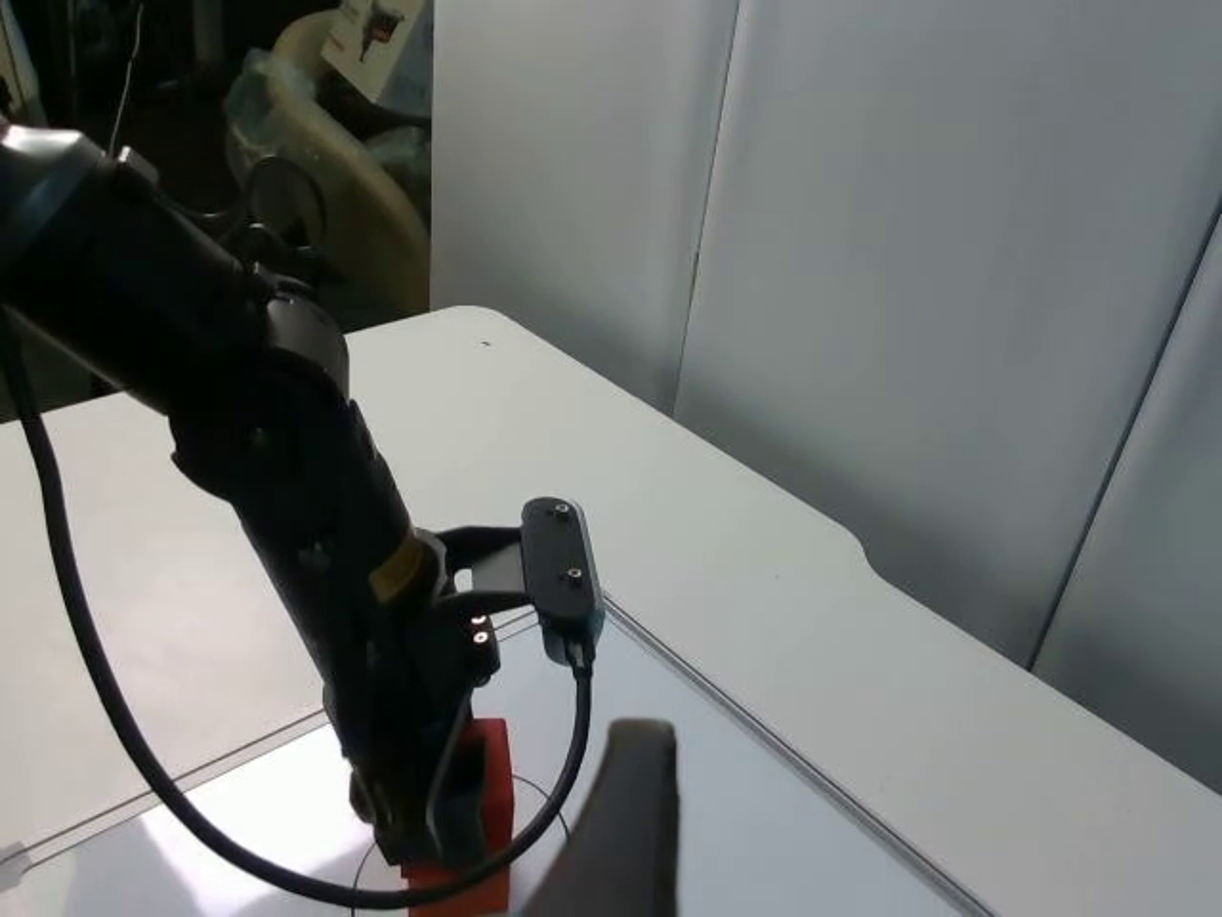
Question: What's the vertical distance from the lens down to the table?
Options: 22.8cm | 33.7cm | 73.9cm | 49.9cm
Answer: 49.9cm

